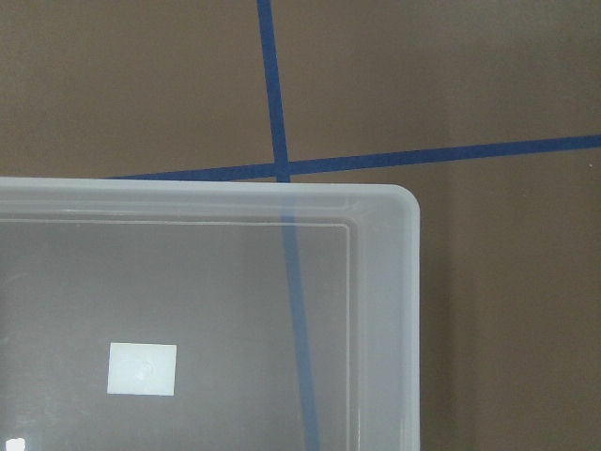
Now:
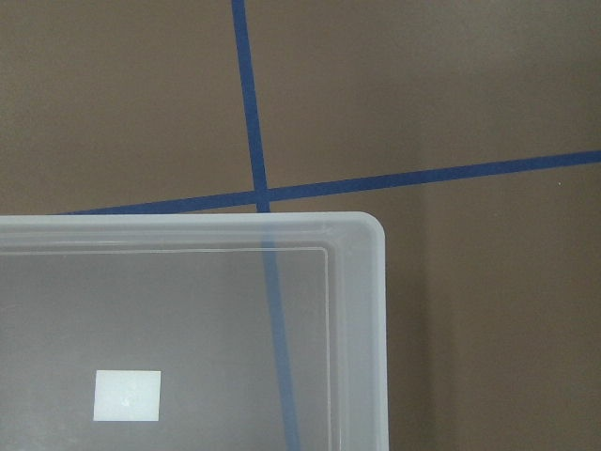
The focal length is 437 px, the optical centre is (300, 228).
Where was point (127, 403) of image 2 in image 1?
[141, 376]
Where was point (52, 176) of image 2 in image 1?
[64, 141]
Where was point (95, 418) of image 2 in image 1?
[109, 391]
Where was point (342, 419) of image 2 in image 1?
[359, 398]
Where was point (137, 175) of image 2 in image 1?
[153, 143]
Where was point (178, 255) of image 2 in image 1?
[195, 227]
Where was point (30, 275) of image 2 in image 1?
[42, 244]
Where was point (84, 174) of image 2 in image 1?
[98, 140]
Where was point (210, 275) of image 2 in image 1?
[228, 249]
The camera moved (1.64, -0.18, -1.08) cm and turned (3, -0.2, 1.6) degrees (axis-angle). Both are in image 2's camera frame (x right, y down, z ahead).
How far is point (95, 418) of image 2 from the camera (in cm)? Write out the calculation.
Match in image 1: (109, 391)
Lens distortion: small
Corrected for the turn = (109, 391) rotated by (-3, 0.2, -1.6) degrees = (112, 423)
Shift in x = 112 - 95 = 17 px
Pixels from centre = 112 - 300 = -188 px
Depth = (focal length * move right - pixels from centre * move ahead) / shift = (437 * 1.64 - (-188) * (-1.08)) / 17 = (716.68 - 203.04) / 17 = 513.64 / 17 = 30.2 cm
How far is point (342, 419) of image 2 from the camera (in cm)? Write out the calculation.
Match in image 1: (359, 398)
Lens distortion: small
Corrected for the turn = (359, 398) rotated by (-3, 0.2, -1.6) degrees = (367, 423)
Shift in x = 367 - 342 = 25 px
Pixels from centre = 367 - 300 = 67 px
Depth = (focal length * move right - pixels from centre * move ahead) / shift = (437 * 1.64 - 67 * (-1.08)) / 25 = (716.68 - (-72.36)) / 25 = 789.04 / 25 = 31.6 cm
